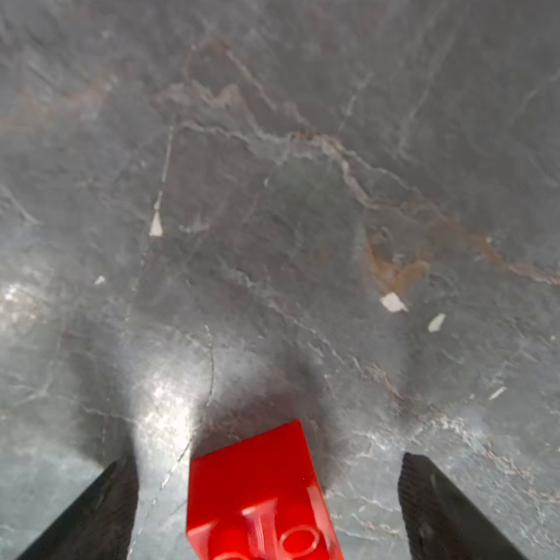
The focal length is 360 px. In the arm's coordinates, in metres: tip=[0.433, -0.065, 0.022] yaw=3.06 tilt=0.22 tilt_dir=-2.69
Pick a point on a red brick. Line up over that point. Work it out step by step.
Red brick: pixel (255, 507)
Going straight down, the gripper lands at: (269, 483)
Gap right in the picture ≈ -0.006 m
Gap up in the picture ≈ 0.008 m, after correcting for the viewing angle (in raw pixels, the point is below the landing spot)
Picture right, in the arm's axes = (cos(yaw), sin(yaw)) = (cos(3.06), sin(3.06)) = (-0.997, 0.082)
Picture up, in the arm's axes = (-sin(yaw), cos(yaw)) = (-0.082, -0.997)
Move = gap right · picture right + gap up · picture up = -0.006 · (-0.997, 0.082) + 0.008 · (-0.082, -0.997) = (0.005, -0.008) m
New position = tip + move = (0.433, -0.065) + (0.005, -0.008) = (0.438, -0.073) m
Distance to move = √(0.005² + (-0.008)²) = 0.009 m
Lined up to begin with (within 0.02 m)? 0.009 < 0.02, so yes
